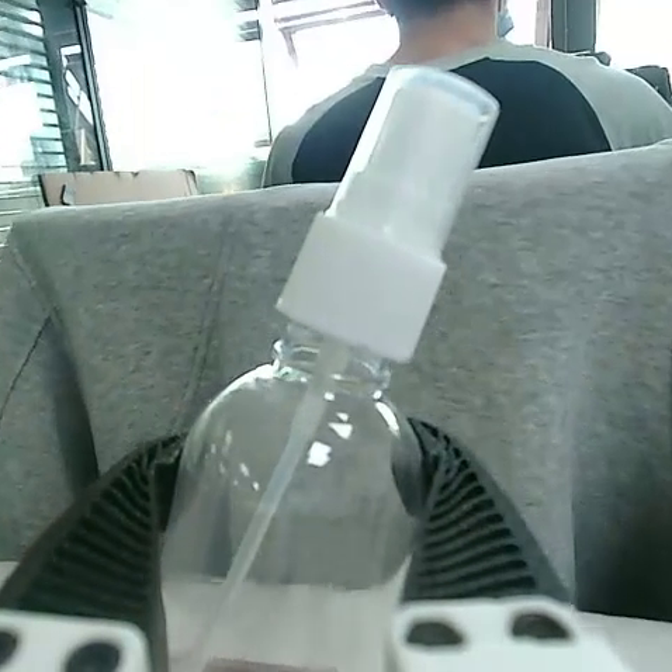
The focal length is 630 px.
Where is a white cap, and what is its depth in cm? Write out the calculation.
Position in the image: (367, 272)
Endpoints: (342, 185), (450, 228)
Apparent size = √((450 - 342)² + (228 - 185)²) = 116 px
Real size ≈ 1.8 cm
Depth = focal length × real size / apparent size = 630 × 1.8 / 116 = 9.8 cm
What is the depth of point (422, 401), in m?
0.273
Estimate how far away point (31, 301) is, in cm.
39.4
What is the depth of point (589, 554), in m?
0.296
